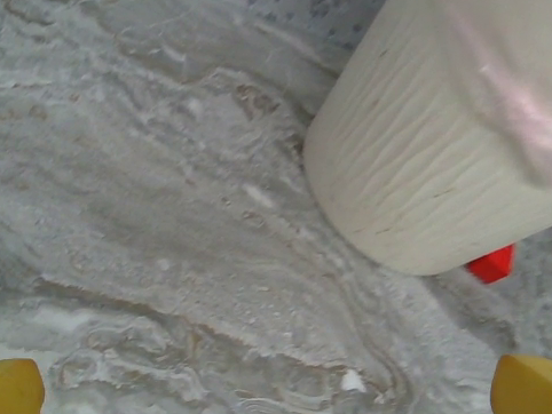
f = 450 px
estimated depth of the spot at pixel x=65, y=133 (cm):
37
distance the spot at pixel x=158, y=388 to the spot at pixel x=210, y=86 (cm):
30
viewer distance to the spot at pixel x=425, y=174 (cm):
33
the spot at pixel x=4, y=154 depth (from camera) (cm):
34
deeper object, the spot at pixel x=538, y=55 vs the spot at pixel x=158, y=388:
spot at pixel x=158, y=388
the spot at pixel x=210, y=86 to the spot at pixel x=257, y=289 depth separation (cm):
9
